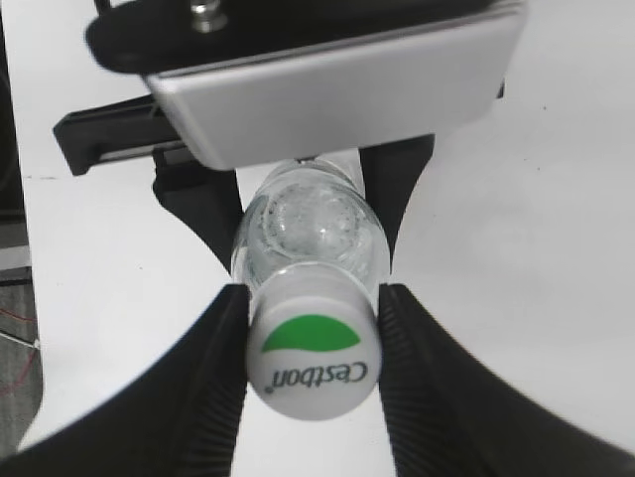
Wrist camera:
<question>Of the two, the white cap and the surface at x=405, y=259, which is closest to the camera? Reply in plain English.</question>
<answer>I'd say the white cap.</answer>
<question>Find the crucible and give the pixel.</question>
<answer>This photo doesn't show any crucible.</answer>
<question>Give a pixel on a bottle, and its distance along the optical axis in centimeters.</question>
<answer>x=312, y=224, 15.6 centimeters</answer>
